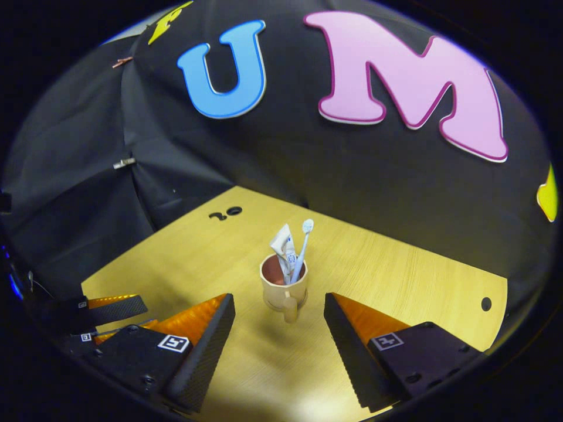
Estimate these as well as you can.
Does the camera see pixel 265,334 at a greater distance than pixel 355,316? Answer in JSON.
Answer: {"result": true}
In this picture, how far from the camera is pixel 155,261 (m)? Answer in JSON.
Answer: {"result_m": 0.441}
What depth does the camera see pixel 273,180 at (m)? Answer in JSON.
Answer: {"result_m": 0.557}
